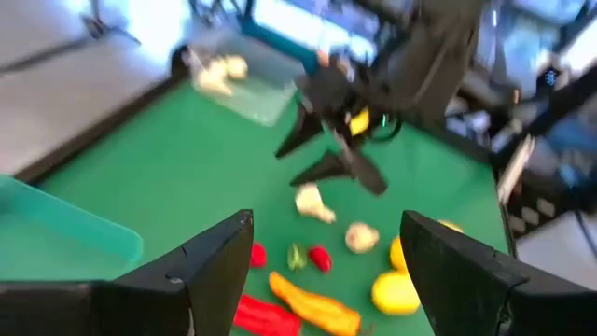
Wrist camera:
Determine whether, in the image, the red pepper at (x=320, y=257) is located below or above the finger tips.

below

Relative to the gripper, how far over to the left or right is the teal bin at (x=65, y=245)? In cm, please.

left: 27.7

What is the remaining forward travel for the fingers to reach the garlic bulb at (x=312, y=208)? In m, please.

0.325

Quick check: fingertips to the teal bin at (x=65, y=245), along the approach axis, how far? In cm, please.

19.1

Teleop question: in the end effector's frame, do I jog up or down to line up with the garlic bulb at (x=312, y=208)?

down

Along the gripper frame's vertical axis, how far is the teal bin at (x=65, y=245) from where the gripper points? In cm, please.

down: 13.9

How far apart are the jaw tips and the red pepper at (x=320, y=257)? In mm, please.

326

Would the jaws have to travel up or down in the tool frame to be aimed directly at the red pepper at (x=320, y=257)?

down

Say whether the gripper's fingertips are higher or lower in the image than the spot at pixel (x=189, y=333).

higher

